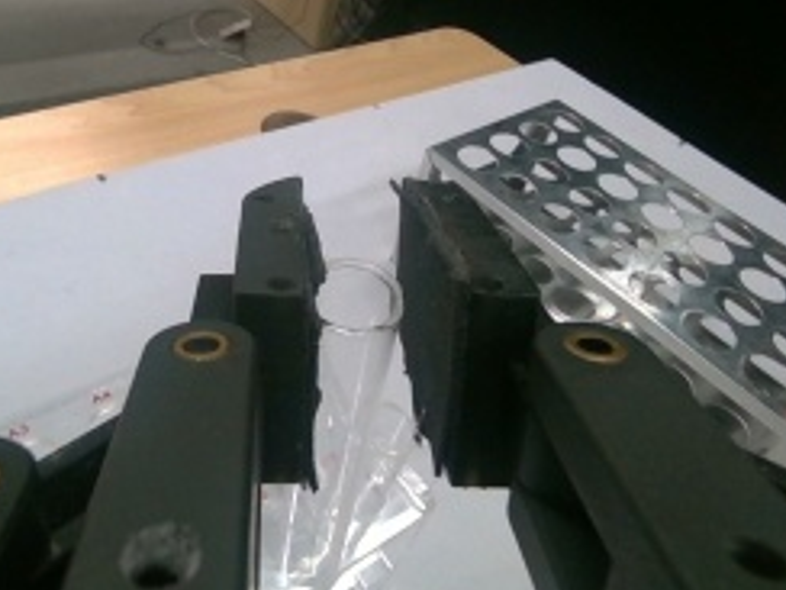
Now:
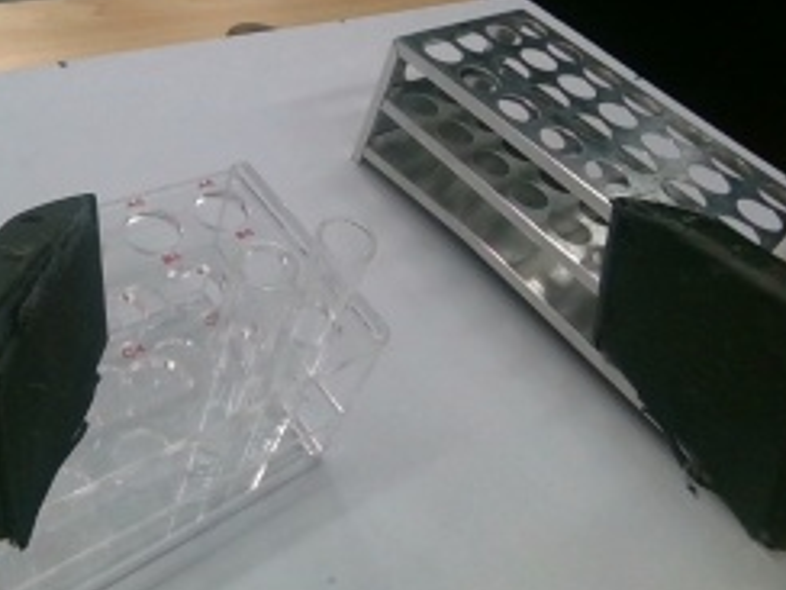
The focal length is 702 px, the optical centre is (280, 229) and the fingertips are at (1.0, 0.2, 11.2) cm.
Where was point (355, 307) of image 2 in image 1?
[403, 482]
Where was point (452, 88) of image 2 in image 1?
[485, 197]
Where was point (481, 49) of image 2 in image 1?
[513, 150]
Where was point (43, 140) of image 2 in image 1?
[86, 263]
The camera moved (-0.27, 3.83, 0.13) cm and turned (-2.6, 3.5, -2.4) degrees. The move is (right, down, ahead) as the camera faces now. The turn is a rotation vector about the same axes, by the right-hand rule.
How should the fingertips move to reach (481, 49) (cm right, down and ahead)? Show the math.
Same point in image 1: (513, 150)
Lens distortion: small
With the camera's turn undone = (513, 150) rotated by (2.6, -3.5, 2.4) degrees = (471, 128)
Shift in y = 128 − 49 = 79 px
Pixels from centre = 128 − 229 = -101 px
Depth = (focal length × move down − pixels from centre × move ahead) / shift = (702 × 3.83 − (-101) × 0.13) / 79 = (2688.66 − (-13.13)) / 79 = 2701.79 / 79 = 34.2 cm
Right of the camera = (x − centre x) × depth / focal length = (481 − 280) × 34.2 / 702 = 9.8 cm
Down from the camera = (y − centre y) × depth / focal length = (49 − 229) × 34.2 / 702 = -8.8 cm
From the fingertips = (right, down, depth) − fingertips = (9.8, -8.8, 34.2) − (1.0, 0.2, 11.2) = (8.8, -9.0, 23.0) cm
Between the fingers? no
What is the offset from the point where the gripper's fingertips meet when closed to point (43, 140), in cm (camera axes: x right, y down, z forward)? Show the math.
Same point in image 1: (86, 263)
Lens distortion: small
With the camera's turn undone = (86, 263) rotated by (2.6, -3.5, 2.4) degrees = (39, 222)
Shift in y = 222 − 140 = 82 px
Pixels from centre = 222 − 229 = -7 px
Depth = (focal length × move down − pixels from centre × move ahead) / shift = (702 × 3.83 − (-7) × 0.13) / 82 = (2688.66 − (-0.91)) / 82 = 2689.57 / 82 = 32.8 cm
Right of the camera = (x − centre x) × depth / focal length = (43 − 280) × 32.8 / 702 = -11.1 cm
Down from the camera = (y − centre y) × depth / focal length = (140 − 229) × 32.8 / 702 = -4.2 cm
From the fingertips = (right, down, depth) − fingertips = (-11.1, -4.2, 32.8) − (1.0, 0.2, 11.2) = (-12.1, -4.4, 21.6) cm
Between the fingers? no
